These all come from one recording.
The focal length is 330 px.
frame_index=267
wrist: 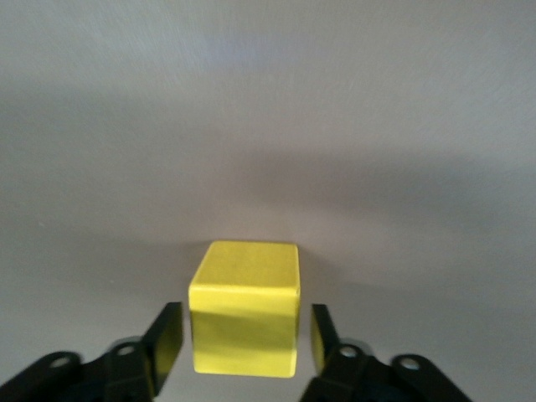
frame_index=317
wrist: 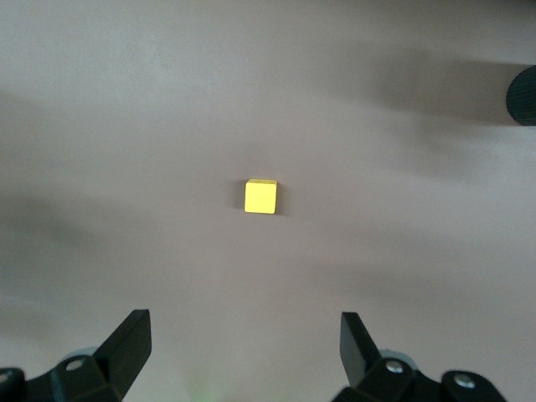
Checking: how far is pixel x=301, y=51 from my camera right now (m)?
Approximately 0.531 metres
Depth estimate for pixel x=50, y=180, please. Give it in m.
Approximately 0.598 metres
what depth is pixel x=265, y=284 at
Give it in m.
Approximately 0.616 metres
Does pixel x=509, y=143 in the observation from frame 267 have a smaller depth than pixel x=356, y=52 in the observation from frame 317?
Yes
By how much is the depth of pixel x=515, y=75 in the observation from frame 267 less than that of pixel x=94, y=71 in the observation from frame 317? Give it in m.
0.399 metres
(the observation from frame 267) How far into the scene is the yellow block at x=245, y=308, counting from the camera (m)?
Approximately 0.144 metres
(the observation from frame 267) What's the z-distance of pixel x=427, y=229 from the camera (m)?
Approximately 0.180 metres
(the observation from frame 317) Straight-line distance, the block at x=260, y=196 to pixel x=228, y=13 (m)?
Approximately 0.303 metres
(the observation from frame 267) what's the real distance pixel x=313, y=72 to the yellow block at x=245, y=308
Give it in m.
Approximately 0.117 metres
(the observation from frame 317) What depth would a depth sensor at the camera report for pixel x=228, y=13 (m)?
Approximately 0.525 metres
